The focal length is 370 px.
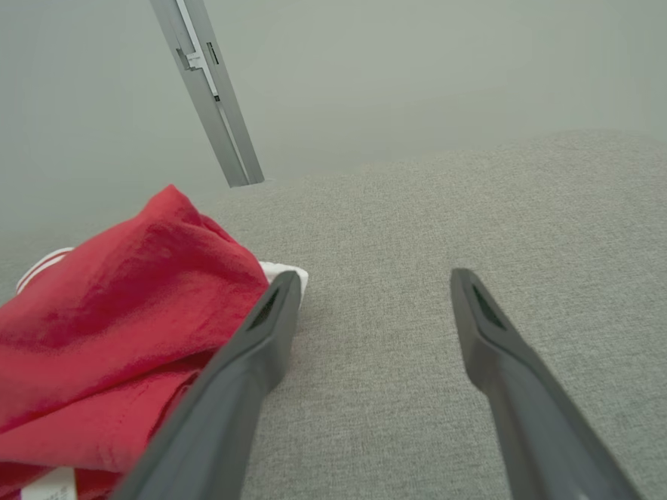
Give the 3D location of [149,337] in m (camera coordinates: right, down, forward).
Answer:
(-0.074, 0.036, 0.157)

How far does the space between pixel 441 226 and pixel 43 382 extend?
25.5 centimetres

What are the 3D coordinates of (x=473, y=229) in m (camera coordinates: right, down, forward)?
(0.108, -0.016, 0.281)

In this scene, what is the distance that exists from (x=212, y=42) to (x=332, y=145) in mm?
270

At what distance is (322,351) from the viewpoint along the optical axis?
21.9cm

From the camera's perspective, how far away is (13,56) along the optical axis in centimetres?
66.2

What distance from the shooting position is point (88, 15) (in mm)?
627

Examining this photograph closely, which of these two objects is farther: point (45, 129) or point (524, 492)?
point (45, 129)

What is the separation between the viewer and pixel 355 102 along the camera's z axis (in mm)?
696

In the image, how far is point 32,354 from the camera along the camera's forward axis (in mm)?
155

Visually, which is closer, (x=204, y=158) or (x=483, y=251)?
(x=483, y=251)

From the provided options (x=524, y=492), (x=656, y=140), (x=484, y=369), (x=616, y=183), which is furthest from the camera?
(x=656, y=140)

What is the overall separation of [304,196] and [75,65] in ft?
1.876

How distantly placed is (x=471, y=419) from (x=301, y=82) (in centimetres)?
64.7

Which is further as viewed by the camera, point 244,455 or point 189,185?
point 189,185

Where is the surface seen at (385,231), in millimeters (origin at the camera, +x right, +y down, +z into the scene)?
(43, -15, 302)

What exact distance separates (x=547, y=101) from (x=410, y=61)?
11.11 inches

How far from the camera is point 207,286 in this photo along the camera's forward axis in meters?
0.163

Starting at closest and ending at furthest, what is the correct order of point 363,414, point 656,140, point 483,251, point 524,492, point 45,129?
point 524,492
point 363,414
point 483,251
point 656,140
point 45,129

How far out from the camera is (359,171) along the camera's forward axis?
430 millimetres

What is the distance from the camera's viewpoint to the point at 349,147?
2.449ft

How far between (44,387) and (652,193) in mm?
407

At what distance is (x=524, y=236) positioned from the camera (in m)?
0.263
